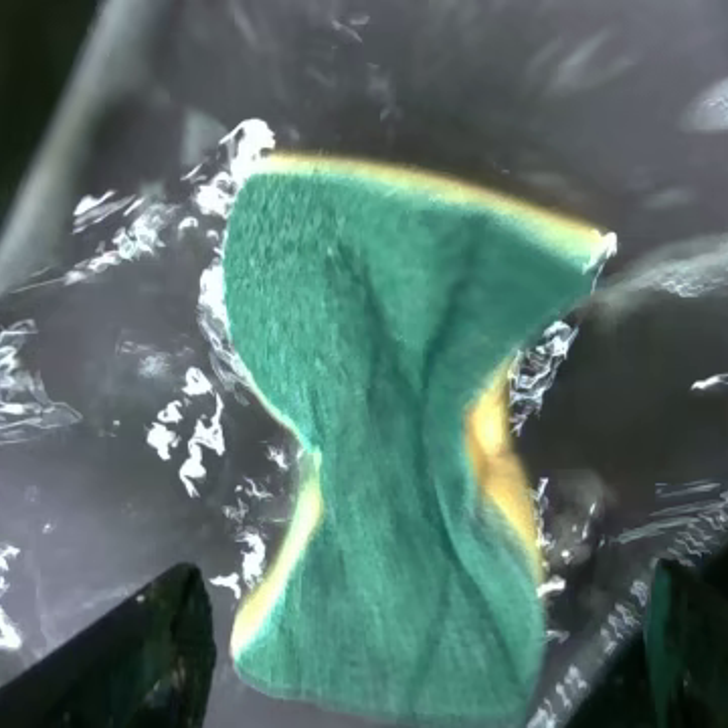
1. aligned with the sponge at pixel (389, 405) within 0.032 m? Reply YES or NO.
YES
